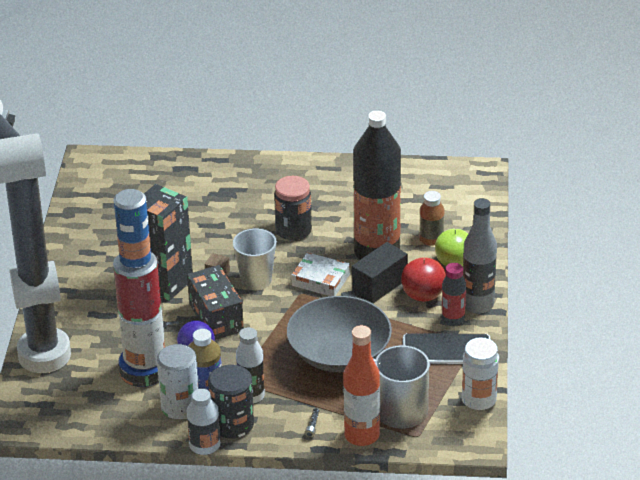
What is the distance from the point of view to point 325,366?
11.487 ft

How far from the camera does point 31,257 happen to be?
11.209 feet

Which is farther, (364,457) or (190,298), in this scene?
(190,298)

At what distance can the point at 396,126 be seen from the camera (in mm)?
5607

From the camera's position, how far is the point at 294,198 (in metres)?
3.79

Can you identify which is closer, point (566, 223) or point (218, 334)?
point (218, 334)

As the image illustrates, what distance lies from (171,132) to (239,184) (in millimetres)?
1640

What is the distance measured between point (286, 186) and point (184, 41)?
223.6cm

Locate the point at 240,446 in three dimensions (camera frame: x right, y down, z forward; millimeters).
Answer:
(-135, 350, 3422)

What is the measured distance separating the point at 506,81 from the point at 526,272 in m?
0.85

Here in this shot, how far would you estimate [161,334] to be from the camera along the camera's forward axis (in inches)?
137.84

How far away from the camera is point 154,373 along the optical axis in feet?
11.56

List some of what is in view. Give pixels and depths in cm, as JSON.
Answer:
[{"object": "jar", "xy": [292, 208], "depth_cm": 379.6}, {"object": "bottle", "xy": [251, 361], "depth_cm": 343.9}]

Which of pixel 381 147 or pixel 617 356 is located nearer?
pixel 381 147

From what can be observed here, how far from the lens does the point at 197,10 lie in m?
6.09

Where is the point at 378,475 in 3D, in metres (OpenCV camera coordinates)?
(0.132, 0.532, 4.557)

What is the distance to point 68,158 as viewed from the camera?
407.1cm

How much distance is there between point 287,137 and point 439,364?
2.09 metres
